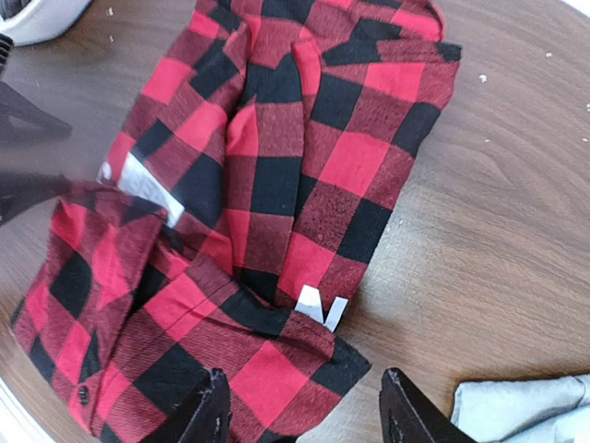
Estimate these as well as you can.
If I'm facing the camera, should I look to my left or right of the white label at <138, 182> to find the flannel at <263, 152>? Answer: left
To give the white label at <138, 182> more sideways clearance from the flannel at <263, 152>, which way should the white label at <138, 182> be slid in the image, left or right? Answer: left
